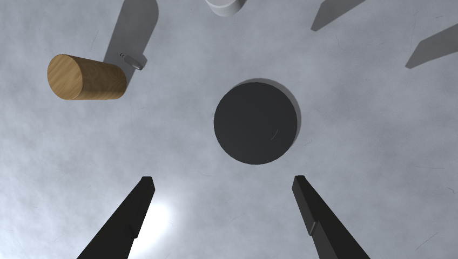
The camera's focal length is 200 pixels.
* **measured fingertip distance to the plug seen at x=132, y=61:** 20.0 cm
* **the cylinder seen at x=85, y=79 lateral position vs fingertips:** 14.5 cm to the left
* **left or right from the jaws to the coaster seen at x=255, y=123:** right
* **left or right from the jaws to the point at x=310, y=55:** right
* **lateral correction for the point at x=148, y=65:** left
